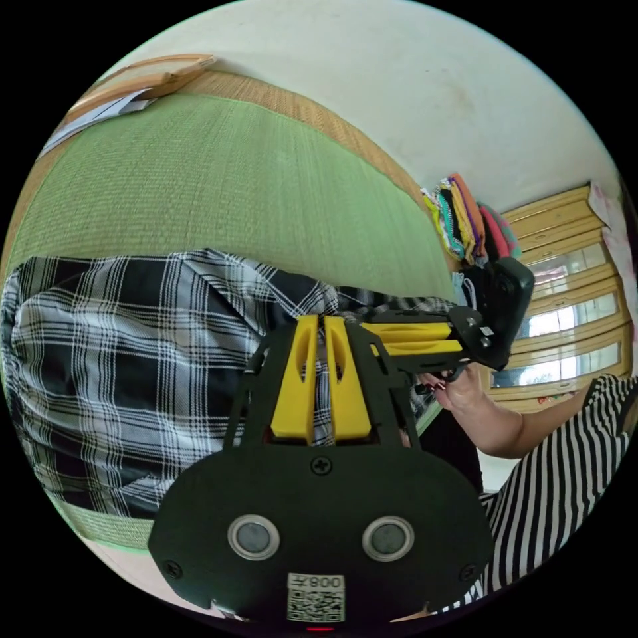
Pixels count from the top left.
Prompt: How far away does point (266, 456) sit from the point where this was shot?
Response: ~1.9 inches.

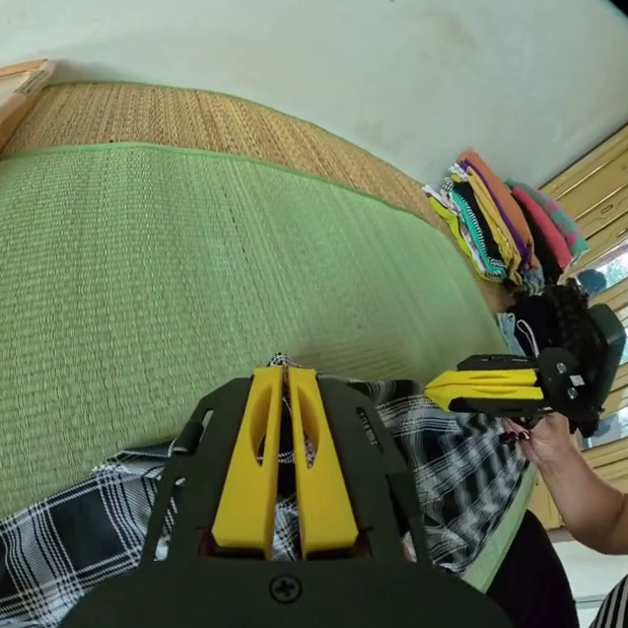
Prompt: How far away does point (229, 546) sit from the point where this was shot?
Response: ~1.9 inches.

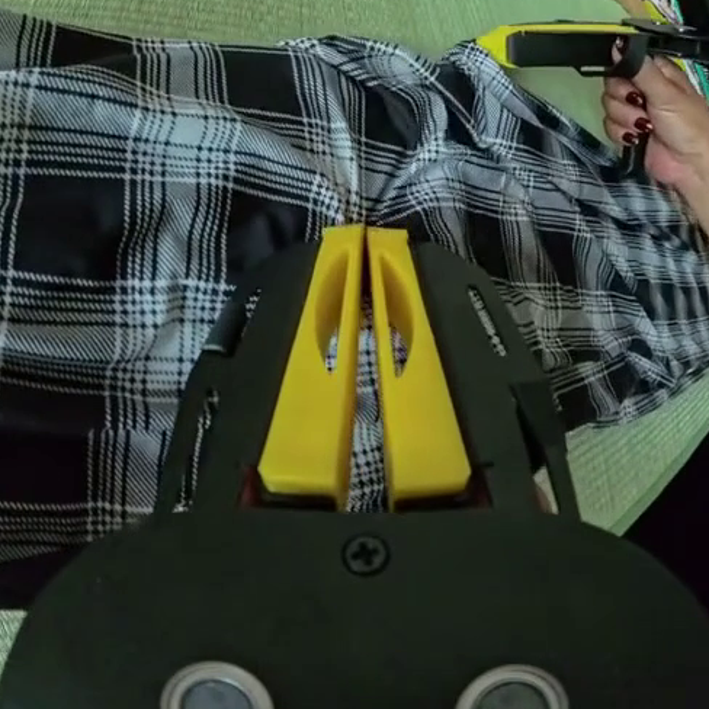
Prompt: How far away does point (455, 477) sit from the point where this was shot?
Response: ~2.8 inches.

